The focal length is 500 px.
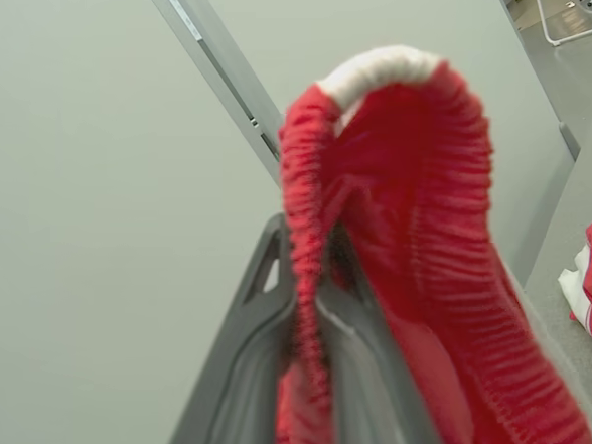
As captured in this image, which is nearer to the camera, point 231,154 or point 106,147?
point 106,147

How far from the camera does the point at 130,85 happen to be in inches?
25.30

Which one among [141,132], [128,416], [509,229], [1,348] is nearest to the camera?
[1,348]

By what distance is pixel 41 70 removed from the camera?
569mm

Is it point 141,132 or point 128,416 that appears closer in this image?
point 128,416

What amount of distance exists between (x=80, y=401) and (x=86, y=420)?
22mm

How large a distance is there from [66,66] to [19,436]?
0.422m

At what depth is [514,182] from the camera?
3.993 ft

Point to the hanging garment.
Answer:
(449, 189)

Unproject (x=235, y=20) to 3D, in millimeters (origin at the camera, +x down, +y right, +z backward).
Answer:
(-325, -97, -772)

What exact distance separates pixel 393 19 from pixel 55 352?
898mm

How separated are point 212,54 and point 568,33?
330.6 cm

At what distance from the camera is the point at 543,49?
3.261m

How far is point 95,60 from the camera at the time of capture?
2.021 feet

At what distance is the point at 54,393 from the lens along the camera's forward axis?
52.3cm

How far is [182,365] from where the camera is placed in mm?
621

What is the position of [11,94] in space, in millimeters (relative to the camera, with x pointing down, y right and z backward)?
(-146, -324, -542)

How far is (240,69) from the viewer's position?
76.3 cm
